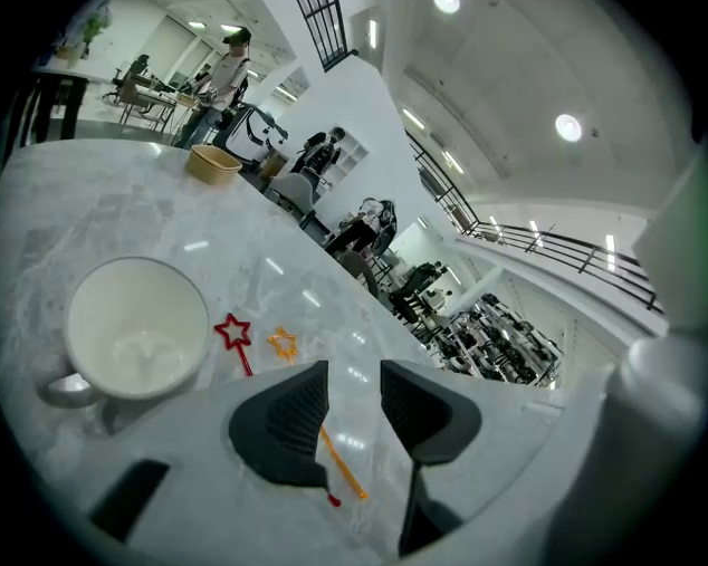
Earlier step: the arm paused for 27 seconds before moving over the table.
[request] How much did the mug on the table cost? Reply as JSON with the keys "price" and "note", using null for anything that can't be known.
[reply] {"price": null, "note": "The photo doesn't show what the mug cost."}
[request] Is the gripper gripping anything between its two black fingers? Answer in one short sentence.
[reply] The gripper doesn't appear to be gripping anything, as its fingers are open with a gap between them.
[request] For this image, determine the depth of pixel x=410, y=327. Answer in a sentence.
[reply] The distance from the camera to pixel x=410, y=327 comes out to 3.33 meters.
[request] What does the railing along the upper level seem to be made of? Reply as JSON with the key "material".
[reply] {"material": "metal"}
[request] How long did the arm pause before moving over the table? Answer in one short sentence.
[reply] The arm paused for 27 seconds.
